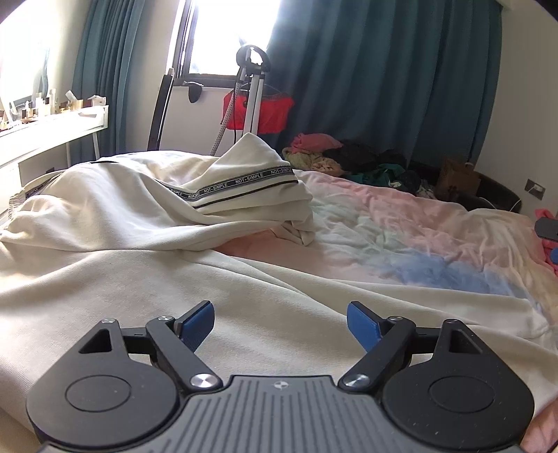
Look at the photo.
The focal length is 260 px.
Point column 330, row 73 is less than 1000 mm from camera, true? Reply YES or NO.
NO
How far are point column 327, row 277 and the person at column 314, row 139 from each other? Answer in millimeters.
not in this picture
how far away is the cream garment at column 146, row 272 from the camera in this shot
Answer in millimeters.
238 mm
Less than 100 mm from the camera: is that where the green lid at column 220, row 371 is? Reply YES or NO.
can't see any green lid
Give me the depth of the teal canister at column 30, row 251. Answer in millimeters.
no teal canister visible
